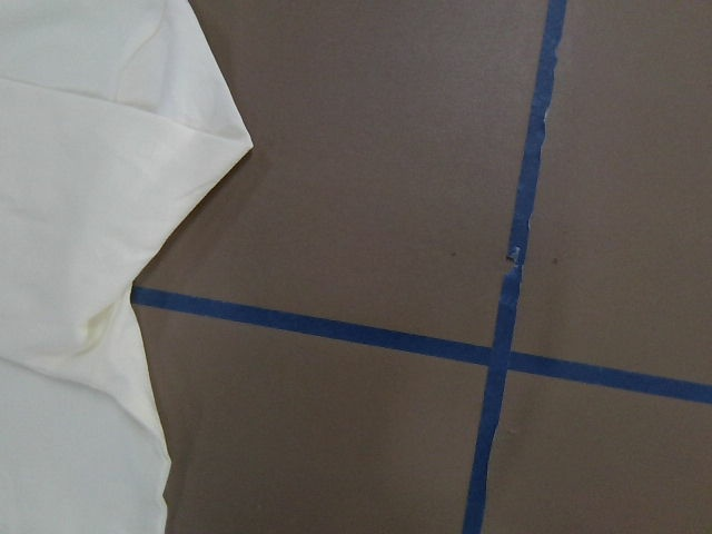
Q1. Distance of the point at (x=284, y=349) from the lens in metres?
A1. The point at (x=284, y=349) sits about 0.285 m away.

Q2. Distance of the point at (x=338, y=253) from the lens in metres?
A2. The point at (x=338, y=253) sits about 0.287 m away.

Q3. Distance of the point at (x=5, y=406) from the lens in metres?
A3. The point at (x=5, y=406) sits about 0.289 m away.

